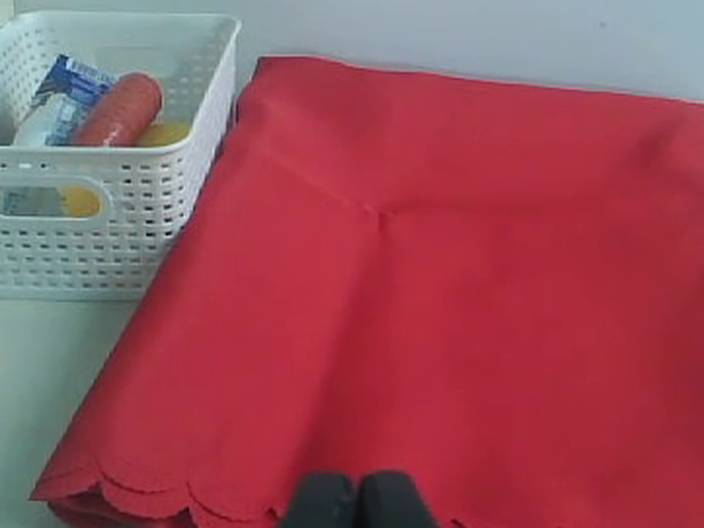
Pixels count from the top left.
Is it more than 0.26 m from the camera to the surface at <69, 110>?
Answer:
Yes
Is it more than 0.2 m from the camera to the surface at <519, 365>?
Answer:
Yes
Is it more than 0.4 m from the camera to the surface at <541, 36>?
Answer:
Yes
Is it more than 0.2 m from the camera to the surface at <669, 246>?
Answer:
Yes
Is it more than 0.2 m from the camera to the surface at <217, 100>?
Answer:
Yes
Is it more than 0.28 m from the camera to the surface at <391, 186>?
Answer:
Yes
